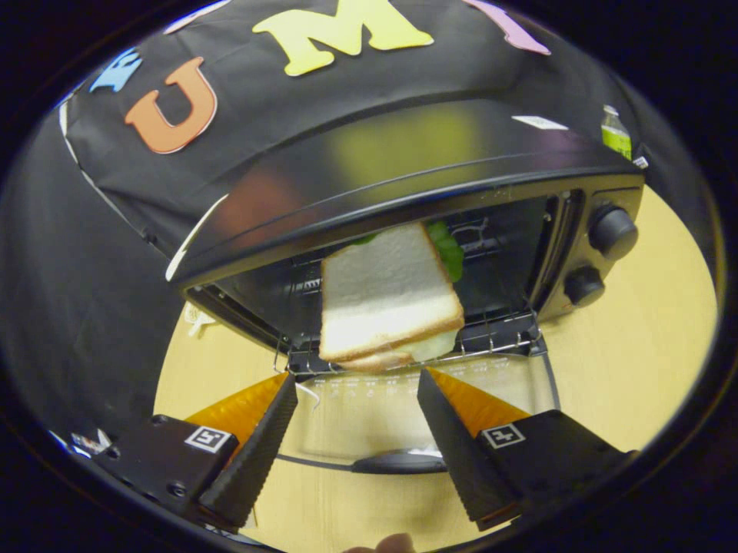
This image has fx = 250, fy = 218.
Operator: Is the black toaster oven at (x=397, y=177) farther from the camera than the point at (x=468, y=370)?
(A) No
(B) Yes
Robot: A
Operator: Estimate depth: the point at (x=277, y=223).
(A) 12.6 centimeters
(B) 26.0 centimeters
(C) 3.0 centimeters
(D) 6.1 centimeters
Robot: A
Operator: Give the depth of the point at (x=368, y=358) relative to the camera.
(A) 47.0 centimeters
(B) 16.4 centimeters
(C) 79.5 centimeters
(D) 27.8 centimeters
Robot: B
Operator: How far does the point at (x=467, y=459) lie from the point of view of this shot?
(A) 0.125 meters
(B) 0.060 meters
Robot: B
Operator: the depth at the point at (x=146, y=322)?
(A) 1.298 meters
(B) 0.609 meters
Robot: B
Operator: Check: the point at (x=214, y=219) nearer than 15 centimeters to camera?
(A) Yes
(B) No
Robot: B
